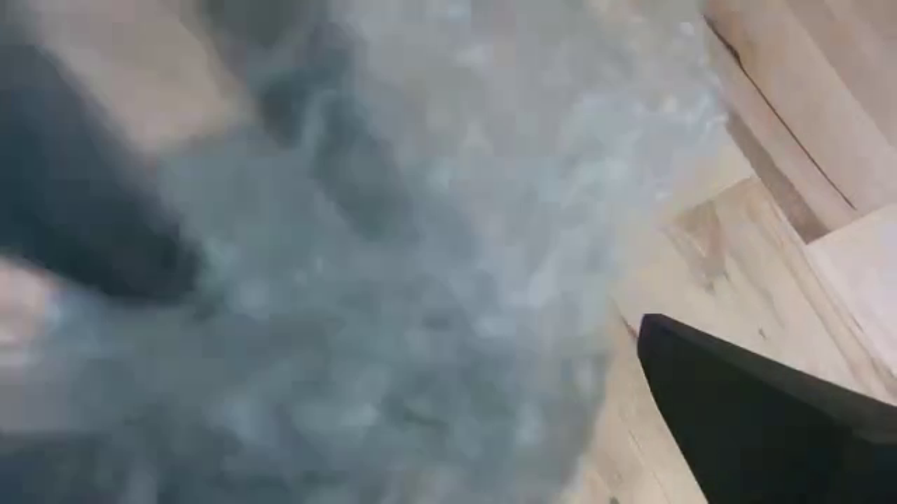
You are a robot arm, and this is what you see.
I need to move sideways to line up with the bubble wrap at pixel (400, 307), and the move is 0.028m left.
The bubble wrap lies ahead of the gripper tips, along the gripper axis, by 0.053m.
